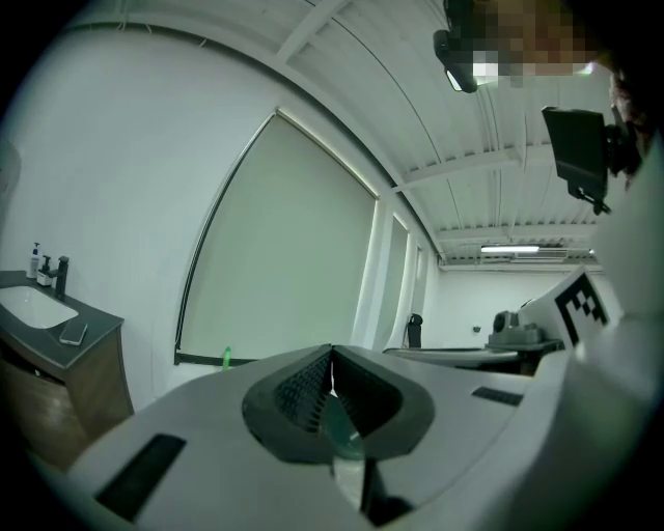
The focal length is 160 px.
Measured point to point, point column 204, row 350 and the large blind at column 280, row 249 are 0.88 m apart.
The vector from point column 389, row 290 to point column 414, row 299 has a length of 1.24 m.
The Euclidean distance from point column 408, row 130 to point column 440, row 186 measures 1.02 m.
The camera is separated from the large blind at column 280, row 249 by 1.15 m.
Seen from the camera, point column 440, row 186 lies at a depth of 1.87 m.
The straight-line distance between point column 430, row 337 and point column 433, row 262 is 1.96 m.
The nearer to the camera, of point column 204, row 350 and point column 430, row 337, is point column 204, row 350.
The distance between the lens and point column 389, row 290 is 2.21 m.
